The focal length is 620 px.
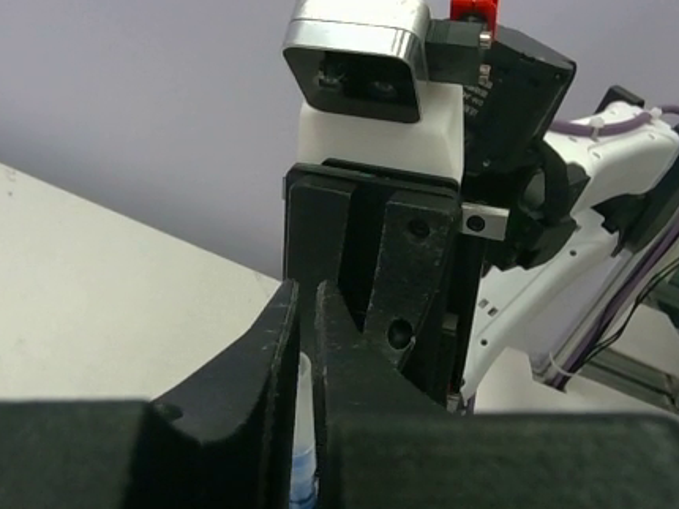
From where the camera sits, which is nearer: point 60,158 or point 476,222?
point 476,222

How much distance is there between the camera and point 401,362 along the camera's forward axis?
19.4 centimetres

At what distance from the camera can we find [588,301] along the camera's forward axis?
0.81 metres

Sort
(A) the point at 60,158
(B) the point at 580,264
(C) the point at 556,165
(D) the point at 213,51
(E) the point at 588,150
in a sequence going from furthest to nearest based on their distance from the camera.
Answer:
(A) the point at 60,158, (D) the point at 213,51, (B) the point at 580,264, (E) the point at 588,150, (C) the point at 556,165

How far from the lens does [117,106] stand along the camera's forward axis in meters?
0.76

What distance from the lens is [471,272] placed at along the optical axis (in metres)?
0.22

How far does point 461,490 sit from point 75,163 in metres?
0.85

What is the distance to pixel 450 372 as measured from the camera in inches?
8.76

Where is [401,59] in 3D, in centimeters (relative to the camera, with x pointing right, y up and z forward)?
(1.8, 5.6, 17.3)

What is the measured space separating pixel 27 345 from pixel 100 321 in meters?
0.07

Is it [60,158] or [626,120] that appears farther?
[60,158]

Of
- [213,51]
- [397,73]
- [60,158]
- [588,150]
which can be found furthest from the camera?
[60,158]

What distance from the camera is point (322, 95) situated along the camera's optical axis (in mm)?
201

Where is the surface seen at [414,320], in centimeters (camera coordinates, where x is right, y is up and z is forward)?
(2.3, -2.0, 19.2)

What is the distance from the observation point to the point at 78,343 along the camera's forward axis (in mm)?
588

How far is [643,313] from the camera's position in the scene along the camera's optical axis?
3.782 feet

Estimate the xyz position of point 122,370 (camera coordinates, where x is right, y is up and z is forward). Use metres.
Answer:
(-0.204, -0.108, 0.583)

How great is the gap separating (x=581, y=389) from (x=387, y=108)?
0.78 m

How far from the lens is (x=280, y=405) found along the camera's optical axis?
0.08 m

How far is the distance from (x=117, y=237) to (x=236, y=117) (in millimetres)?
203

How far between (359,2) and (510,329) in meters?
0.39

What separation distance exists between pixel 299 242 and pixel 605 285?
66.4 centimetres

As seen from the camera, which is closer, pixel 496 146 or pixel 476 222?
pixel 476 222
